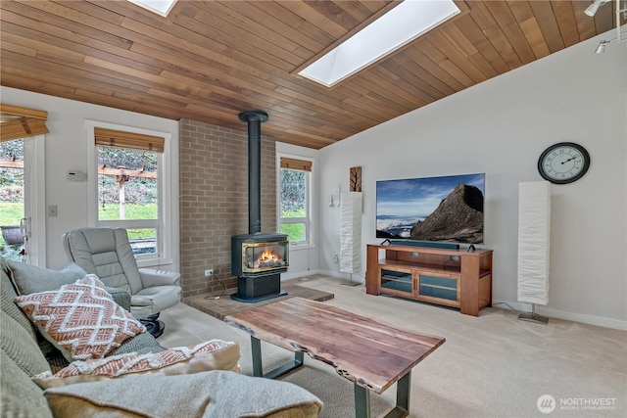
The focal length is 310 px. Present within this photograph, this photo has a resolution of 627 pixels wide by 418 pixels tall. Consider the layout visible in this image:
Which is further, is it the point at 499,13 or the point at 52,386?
the point at 499,13

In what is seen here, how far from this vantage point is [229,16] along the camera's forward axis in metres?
2.29

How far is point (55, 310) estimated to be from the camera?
144 cm

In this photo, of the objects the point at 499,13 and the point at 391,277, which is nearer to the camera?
the point at 499,13

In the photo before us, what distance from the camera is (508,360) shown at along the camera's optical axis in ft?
7.84

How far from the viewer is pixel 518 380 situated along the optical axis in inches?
83.4

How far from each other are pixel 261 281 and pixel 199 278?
2.73 feet

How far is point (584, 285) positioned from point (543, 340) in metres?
0.94

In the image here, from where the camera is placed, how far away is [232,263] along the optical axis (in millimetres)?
4012

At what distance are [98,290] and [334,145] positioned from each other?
429 cm

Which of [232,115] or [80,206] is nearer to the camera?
[80,206]

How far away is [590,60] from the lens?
125 inches

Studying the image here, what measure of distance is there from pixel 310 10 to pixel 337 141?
3.07m

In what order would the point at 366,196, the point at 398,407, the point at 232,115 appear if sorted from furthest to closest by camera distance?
1. the point at 366,196
2. the point at 232,115
3. the point at 398,407

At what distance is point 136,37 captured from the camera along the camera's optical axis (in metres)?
2.39

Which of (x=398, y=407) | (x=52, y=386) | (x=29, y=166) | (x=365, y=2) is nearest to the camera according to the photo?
(x=52, y=386)

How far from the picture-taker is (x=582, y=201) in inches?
127

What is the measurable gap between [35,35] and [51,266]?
207 cm

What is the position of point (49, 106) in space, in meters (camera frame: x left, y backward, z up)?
(2.56, -3.05, 1.00)

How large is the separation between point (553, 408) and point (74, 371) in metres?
2.38

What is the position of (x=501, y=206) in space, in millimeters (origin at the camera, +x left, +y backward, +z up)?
(-2215, -3711, 35)

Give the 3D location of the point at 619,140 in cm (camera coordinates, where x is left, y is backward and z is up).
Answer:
(-295, -303, 66)

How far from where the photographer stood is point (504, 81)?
3.67m
